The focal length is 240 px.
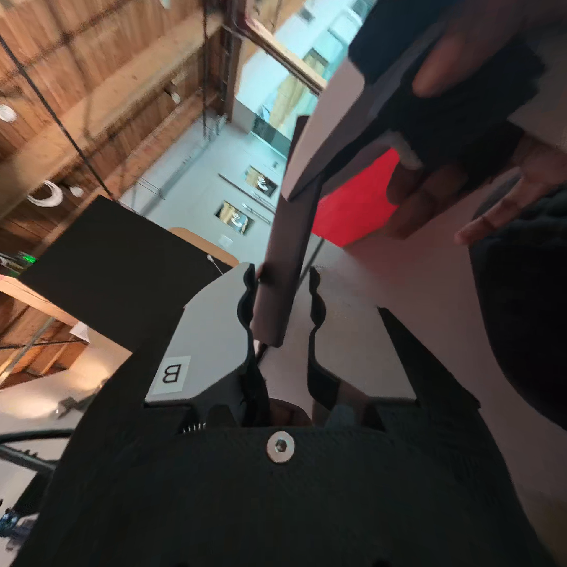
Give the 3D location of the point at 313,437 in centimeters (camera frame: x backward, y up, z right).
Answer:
(-5.1, -3.3, 0.7)

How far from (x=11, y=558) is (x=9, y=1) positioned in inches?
218.60

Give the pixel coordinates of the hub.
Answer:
(283, 254)

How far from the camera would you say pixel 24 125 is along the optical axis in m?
2.431

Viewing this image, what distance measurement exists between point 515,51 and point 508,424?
0.150 meters

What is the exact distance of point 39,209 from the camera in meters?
3.138

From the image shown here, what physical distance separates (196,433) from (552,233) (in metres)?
0.191

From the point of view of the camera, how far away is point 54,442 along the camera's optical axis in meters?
3.657

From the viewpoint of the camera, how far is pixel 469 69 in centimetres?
7.2

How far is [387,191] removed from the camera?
130 mm

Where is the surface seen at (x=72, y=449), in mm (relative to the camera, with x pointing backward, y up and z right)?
(-54, -38, -48)

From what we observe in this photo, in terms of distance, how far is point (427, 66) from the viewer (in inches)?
2.94

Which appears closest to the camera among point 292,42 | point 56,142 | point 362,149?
point 362,149

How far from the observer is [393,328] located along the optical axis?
0.089m

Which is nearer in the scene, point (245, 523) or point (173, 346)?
point (245, 523)

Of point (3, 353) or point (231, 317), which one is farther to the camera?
point (3, 353)

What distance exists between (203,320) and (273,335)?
4.7 centimetres

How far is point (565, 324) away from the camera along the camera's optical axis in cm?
10.2
